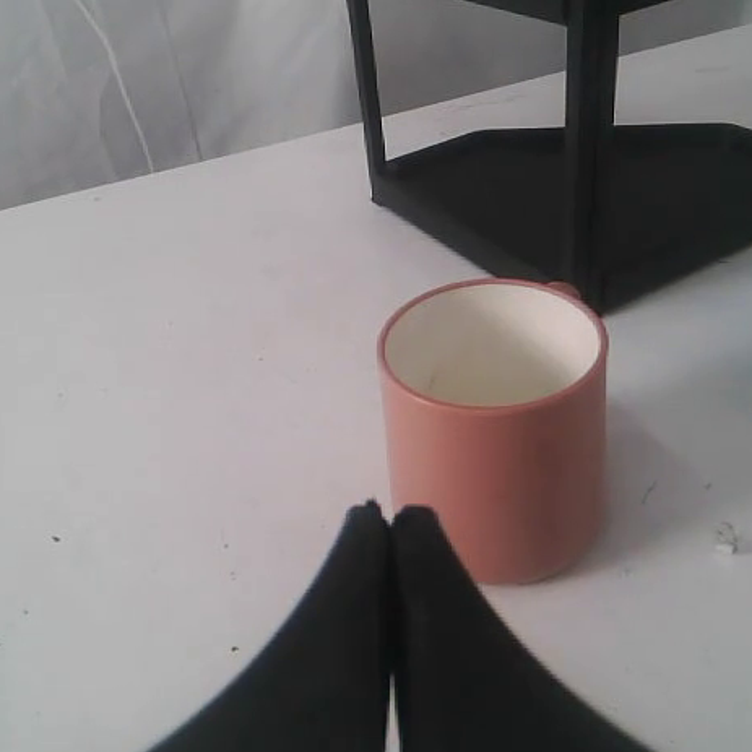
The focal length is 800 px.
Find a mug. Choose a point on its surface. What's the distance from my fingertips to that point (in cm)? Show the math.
Where the fingertips would meet: pixel (391, 563), depth: about 12.0 cm
Mug: pixel (491, 363), depth: about 32.7 cm
Forward = object depth - fingertip depth = 32.7 - 12.0 = 20.7 cm
Right of the fingertips: about 4.4 cm
Down from the fingertips: about -2.7 cm
Straight-line distance = sqrt(forward^2 + right^2 + down^2) = sqrt(20.7^2 + 4.4^2 + (-2.7)^2) = 21.3 cm
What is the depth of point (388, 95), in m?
0.819
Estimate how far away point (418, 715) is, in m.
0.071
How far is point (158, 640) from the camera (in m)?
0.290
